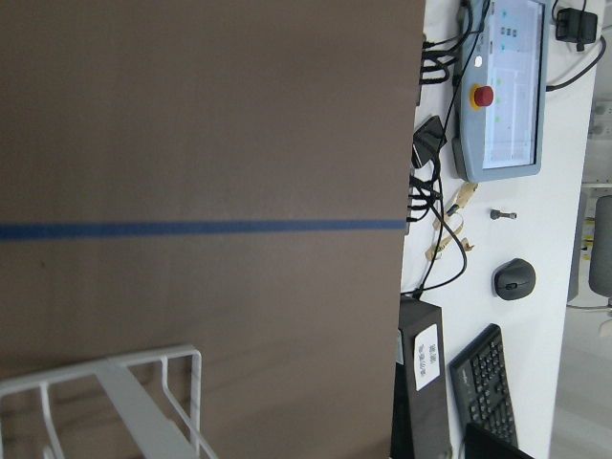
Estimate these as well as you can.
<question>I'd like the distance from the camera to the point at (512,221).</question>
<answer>The depth is 812 mm.</answer>
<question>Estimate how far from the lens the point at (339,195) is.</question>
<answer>It's 420 mm away.</answer>
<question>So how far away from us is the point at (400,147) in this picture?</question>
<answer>Looks like 460 mm.</answer>
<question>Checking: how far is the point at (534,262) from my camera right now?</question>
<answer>The point at (534,262) sits about 884 mm away.</answer>
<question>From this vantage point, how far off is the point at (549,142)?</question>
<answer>Looks like 852 mm.</answer>
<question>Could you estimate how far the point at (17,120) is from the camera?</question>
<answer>261 mm.</answer>
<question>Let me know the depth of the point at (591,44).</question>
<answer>896 mm.</answer>
